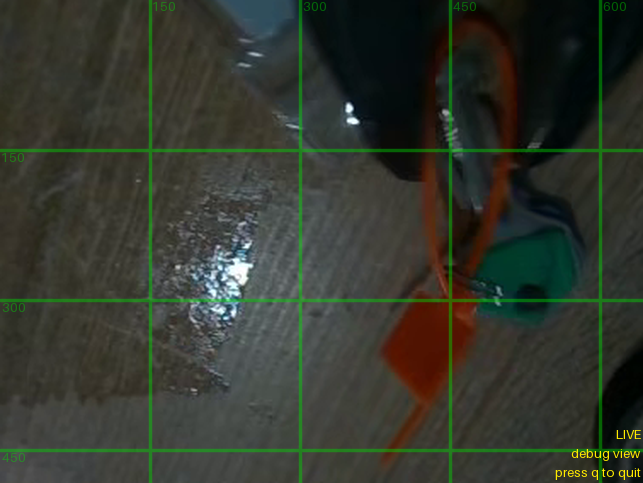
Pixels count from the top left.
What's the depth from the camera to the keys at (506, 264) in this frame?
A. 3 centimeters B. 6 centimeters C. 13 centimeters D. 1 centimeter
C.
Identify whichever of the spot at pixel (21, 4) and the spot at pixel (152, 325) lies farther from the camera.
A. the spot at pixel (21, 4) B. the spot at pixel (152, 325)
B.
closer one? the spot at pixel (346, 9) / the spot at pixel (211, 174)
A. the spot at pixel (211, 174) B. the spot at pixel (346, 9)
B.
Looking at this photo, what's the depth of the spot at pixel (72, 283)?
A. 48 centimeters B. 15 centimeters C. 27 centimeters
B.
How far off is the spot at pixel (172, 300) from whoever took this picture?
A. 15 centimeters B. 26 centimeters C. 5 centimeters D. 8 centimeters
A.
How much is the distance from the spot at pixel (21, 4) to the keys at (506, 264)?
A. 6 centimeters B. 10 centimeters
B.
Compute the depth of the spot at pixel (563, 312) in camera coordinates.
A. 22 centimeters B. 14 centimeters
B.
